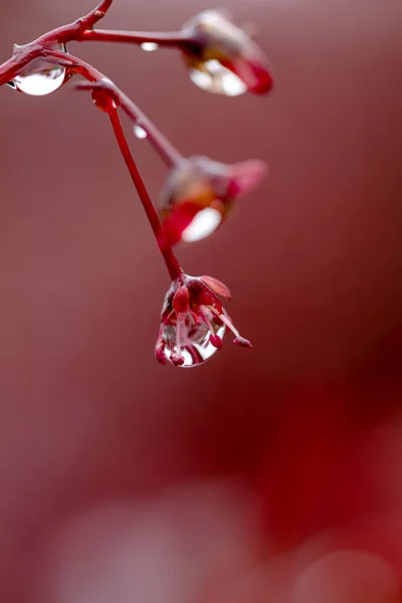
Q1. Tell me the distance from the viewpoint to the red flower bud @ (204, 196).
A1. 2.0 inches

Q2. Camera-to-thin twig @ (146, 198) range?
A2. 2.4 inches

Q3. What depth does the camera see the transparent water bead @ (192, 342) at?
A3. 2.6 inches

